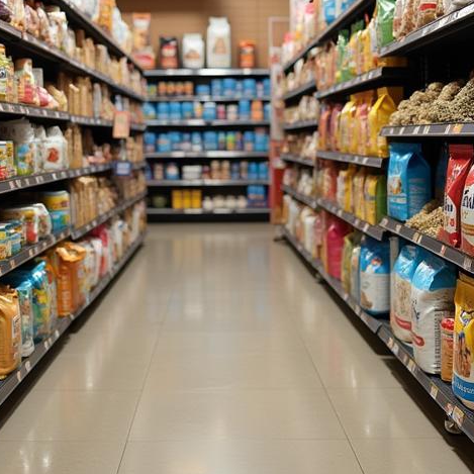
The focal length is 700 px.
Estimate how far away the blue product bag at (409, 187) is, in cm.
331.6
